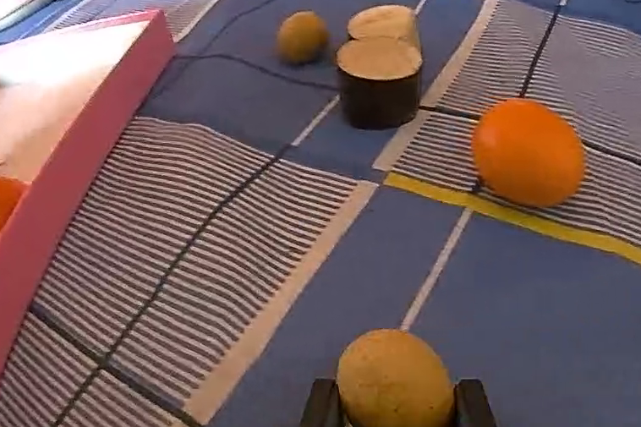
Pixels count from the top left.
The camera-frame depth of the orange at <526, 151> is 16 centimetres.
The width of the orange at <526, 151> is 4 centimetres.
